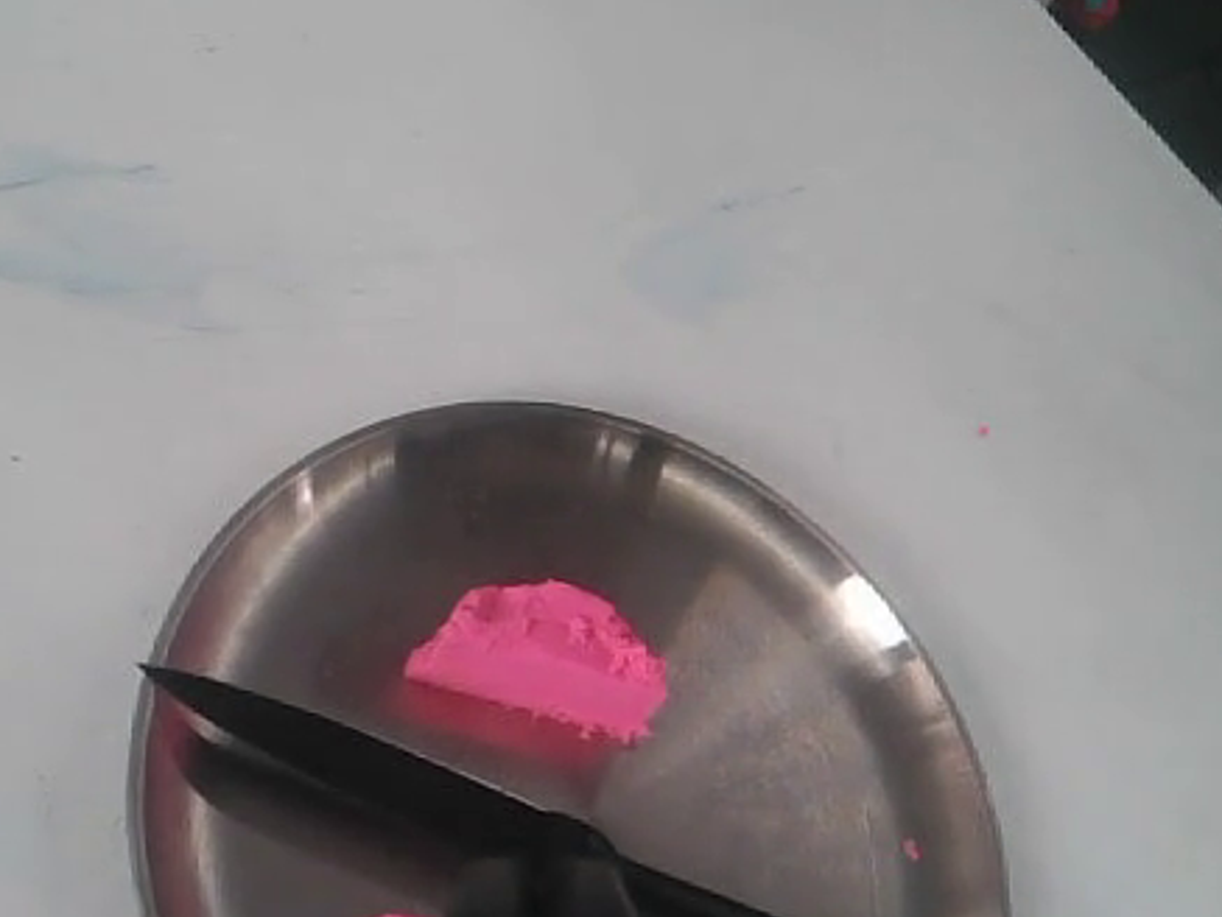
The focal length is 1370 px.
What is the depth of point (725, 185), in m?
0.55
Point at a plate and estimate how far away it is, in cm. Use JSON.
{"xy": [801, 781], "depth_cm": 42.2}
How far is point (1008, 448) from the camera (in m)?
0.53
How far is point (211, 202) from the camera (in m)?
0.47
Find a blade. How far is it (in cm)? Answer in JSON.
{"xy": [342, 756], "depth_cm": 37.0}
